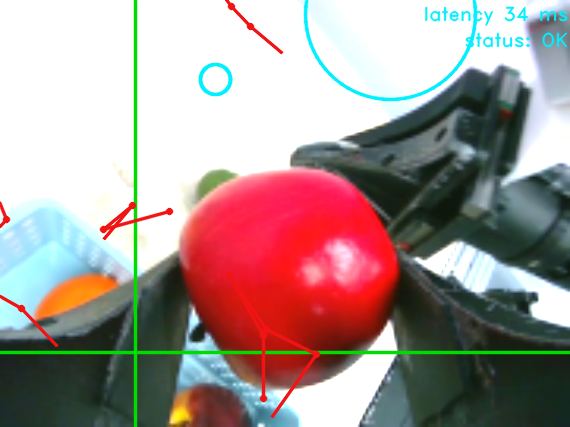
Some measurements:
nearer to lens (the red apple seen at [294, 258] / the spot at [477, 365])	spot at [477, 365]
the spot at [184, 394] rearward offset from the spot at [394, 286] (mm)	176
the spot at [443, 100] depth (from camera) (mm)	165
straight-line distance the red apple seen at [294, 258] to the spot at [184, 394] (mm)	256
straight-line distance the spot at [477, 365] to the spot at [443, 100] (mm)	131
